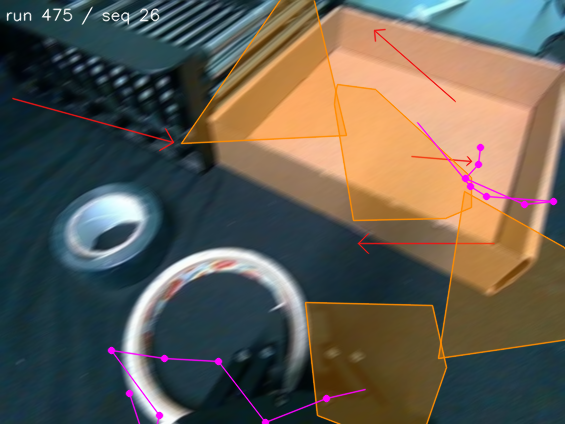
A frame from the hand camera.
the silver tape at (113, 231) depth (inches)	8.7
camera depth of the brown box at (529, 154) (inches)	9.6
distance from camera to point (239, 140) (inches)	8.7
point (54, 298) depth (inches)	7.6
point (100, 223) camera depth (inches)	8.5
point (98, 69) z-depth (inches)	12.2
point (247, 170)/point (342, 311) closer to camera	point (342, 311)
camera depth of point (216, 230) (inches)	8.7
